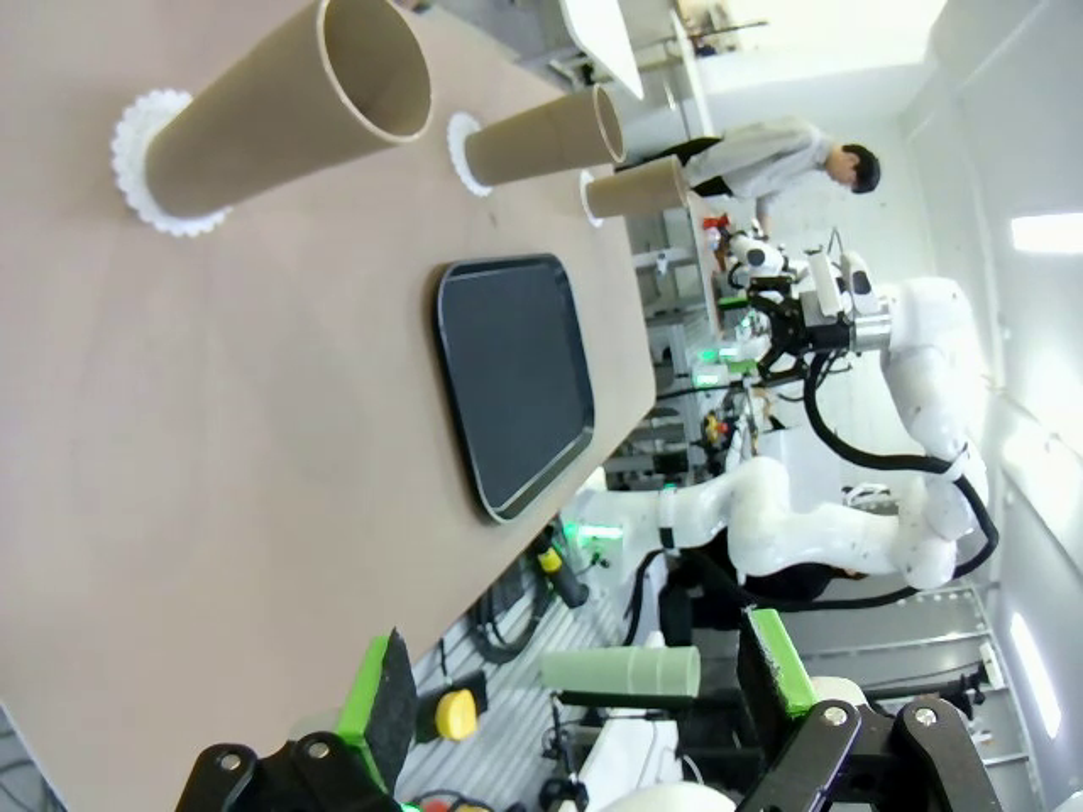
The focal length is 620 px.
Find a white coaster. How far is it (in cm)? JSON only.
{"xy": [153, 110], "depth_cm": 28.3}
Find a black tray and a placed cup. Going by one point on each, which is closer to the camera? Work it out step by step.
Black tray: pixel (510, 339), depth ≈ 67.6 cm
Placed cup: pixel (332, 88), depth ≈ 21.9 cm
Comparison: 21.9 < 67.6
Closer: placed cup
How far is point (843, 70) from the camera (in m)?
3.263
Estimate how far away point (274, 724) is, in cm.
33.0
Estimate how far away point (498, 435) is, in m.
0.628
